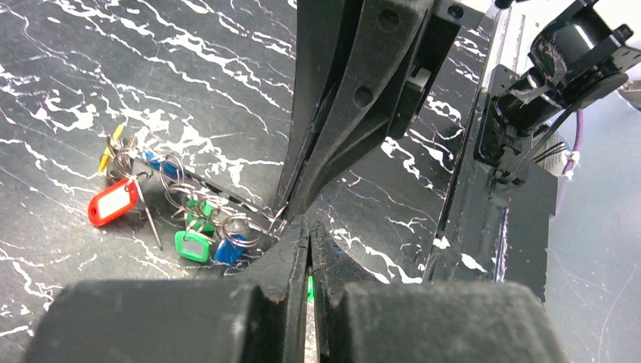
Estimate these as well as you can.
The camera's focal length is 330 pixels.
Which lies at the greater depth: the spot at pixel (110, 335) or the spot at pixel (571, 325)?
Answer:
the spot at pixel (571, 325)
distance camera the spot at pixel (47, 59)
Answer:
27.9cm
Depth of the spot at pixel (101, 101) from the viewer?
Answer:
27.7cm
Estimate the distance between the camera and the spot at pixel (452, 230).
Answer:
32.8cm
